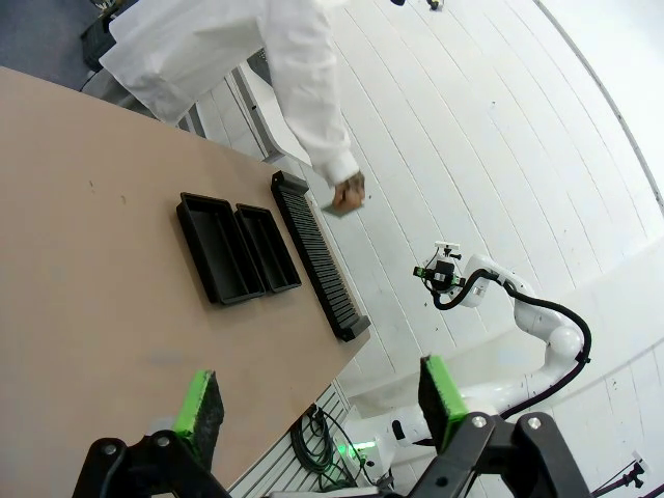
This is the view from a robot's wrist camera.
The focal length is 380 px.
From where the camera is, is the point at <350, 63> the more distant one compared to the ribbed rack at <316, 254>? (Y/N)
Y
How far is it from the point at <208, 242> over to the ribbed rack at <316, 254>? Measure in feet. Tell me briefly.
They're about 1.4 ft apart.
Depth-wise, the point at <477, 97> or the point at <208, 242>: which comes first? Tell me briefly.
The point at <208, 242> is nearer.
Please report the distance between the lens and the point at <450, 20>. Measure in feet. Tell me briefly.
It's about 6.6 ft away.
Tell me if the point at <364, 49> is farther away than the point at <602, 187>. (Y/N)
Y
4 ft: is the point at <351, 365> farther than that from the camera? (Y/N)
Y
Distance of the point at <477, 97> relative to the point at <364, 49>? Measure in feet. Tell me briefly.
I get 2.6 ft.
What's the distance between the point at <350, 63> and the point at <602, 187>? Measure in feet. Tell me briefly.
Roughly 5.7 ft.
